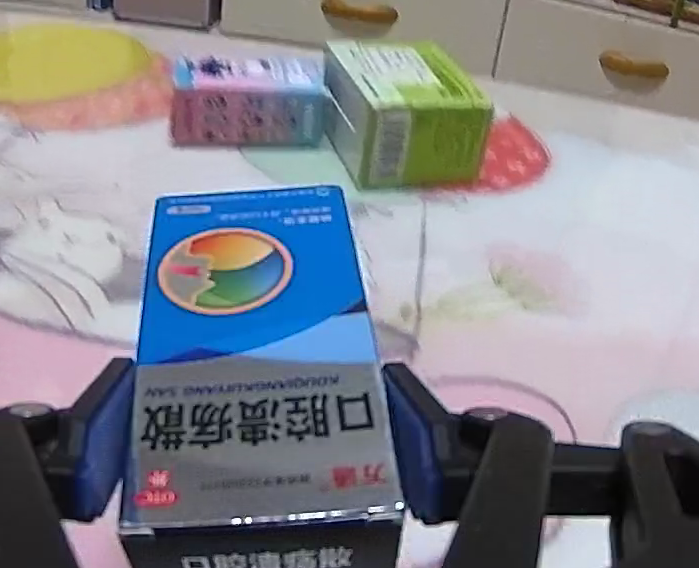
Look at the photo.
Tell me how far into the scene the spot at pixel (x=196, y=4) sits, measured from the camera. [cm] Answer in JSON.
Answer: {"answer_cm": 131.8}
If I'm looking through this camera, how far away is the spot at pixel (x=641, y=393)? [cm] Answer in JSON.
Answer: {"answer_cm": 28.1}
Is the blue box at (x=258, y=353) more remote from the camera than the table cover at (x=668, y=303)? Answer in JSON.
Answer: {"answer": false}
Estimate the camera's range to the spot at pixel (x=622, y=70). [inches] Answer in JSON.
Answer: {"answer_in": 50.4}
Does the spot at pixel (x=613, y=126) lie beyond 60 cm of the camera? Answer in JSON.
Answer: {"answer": false}
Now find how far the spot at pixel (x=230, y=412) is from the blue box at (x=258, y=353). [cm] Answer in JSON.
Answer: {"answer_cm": 1.4}
